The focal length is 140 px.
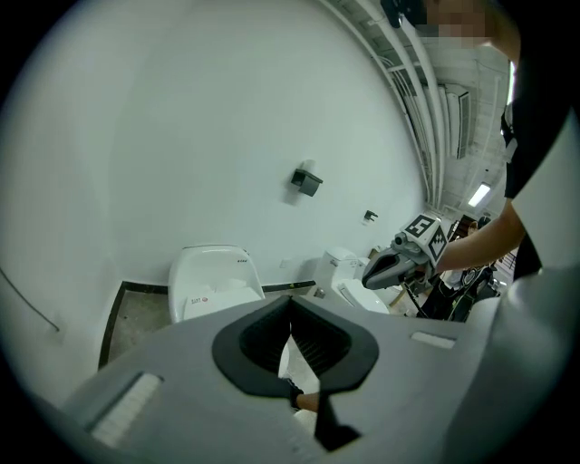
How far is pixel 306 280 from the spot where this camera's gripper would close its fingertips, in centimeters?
156.8

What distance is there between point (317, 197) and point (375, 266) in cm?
91.5

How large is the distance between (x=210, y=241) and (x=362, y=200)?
155.1cm

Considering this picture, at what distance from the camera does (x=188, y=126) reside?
49.5 centimetres

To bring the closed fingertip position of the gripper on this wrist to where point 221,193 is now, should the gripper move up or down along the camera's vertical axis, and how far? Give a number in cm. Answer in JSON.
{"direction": "up", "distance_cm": 26.9}

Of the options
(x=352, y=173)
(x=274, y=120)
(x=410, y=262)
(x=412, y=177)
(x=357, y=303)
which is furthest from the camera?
(x=412, y=177)

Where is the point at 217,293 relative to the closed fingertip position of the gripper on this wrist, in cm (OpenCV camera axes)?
(-33.0, 23.3, 43.9)

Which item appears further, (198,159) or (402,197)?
(402,197)

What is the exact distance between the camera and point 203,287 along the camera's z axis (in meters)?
0.537

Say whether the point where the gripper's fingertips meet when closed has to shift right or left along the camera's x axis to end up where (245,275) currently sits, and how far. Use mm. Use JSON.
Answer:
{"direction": "left", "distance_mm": 240}

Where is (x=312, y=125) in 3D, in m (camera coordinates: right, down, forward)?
(0.161, -0.731, 0.810)

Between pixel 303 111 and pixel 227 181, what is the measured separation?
26.81 inches

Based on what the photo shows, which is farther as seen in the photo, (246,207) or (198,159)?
(246,207)

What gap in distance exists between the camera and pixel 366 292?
107.4 centimetres

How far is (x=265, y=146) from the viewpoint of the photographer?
2.428 feet

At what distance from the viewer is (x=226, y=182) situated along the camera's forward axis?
0.726 metres

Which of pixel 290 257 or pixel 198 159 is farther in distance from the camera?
pixel 290 257

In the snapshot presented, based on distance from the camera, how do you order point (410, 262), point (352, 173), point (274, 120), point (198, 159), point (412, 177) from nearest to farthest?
point (410, 262) → point (198, 159) → point (274, 120) → point (352, 173) → point (412, 177)

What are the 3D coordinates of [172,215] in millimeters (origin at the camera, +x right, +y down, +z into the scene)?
(-662, -86, 640)

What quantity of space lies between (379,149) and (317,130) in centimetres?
93.7

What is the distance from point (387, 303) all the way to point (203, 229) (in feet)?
7.096

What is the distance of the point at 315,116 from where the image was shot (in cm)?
78.9

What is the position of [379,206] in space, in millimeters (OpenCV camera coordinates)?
(1280, -344, 1726)

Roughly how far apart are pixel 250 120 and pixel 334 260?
1181 mm

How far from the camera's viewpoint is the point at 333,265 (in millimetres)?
1138

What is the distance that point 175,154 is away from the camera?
52.3 cm

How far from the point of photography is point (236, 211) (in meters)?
0.832
